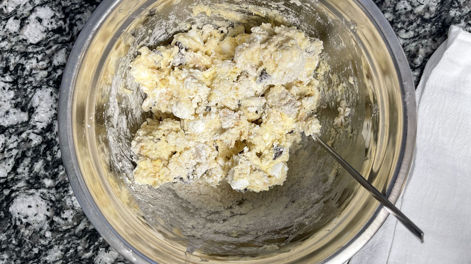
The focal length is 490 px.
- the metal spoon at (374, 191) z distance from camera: 0.364 meters
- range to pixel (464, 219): 0.464 meters
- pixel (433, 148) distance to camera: 0.470 meters
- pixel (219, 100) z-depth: 0.418 meters
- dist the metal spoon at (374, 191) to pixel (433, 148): 0.141 meters
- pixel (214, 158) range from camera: 0.435 meters
